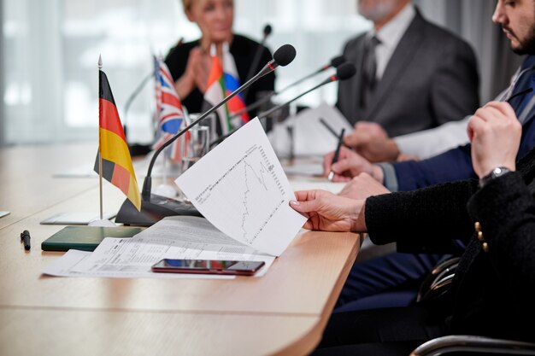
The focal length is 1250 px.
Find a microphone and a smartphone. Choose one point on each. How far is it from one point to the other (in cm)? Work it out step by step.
Microphone: at (172, 205), depth ≈ 199.5 cm
Smartphone: at (208, 266), depth ≈ 162.5 cm
Offset across the image ≈ 10.4 cm
Depth offset = 199.5 - 162.5 = 37.0 cm
Total distance = √(offset across the image² + depth offset²) = √(10.4² + 37.0²) = 38.4 cm
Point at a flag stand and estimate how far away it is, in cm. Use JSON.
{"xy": [101, 216], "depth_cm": 198.2}
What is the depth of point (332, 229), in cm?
189.5
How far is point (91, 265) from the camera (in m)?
1.652
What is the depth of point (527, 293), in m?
1.529
